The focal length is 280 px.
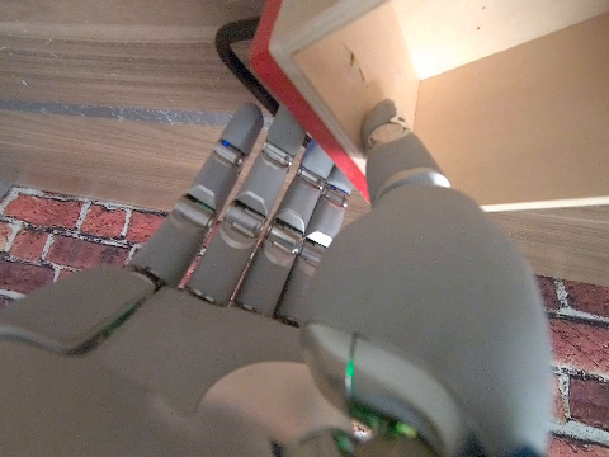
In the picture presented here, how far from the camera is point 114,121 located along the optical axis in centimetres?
30.4

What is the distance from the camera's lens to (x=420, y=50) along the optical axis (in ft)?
0.56

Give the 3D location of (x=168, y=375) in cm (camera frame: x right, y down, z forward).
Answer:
(-2.7, 2.6, 5.2)

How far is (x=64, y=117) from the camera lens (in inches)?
12.42

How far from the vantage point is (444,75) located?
177 millimetres

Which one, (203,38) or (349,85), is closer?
(349,85)

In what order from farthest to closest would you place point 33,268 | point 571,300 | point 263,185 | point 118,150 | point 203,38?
point 33,268, point 571,300, point 118,150, point 203,38, point 263,185

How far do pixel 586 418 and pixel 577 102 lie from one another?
1.438 feet

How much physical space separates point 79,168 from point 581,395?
2.574 feet

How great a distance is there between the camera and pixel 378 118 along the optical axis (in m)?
0.10

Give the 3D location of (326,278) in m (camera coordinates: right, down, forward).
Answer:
(0.004, 0.009, 0.054)

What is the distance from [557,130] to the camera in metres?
0.14

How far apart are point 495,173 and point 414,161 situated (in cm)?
9.1

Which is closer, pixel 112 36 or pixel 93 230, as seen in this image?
pixel 112 36

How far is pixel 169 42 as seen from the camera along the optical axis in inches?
8.12

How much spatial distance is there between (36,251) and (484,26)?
0.77 metres

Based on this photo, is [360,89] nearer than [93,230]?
Yes

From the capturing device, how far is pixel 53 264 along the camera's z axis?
53.3 centimetres

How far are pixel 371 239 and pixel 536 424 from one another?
3.3 centimetres

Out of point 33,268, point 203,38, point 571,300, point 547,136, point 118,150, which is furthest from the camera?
point 33,268

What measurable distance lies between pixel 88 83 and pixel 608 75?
36.6 centimetres

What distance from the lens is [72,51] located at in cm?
22.8

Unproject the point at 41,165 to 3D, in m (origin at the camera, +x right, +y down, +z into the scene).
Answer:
(-0.452, -0.099, 0.457)
